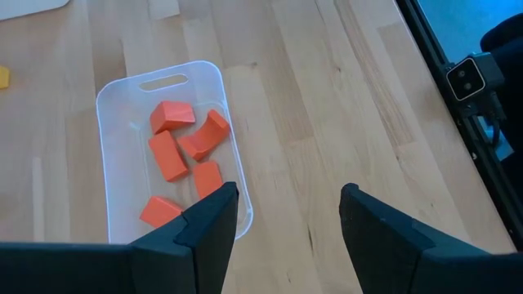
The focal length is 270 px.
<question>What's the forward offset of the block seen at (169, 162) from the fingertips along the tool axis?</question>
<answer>210 millimetres</answer>
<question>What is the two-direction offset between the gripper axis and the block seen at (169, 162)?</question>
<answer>left: 130 millimetres, down: 74 millimetres</answer>
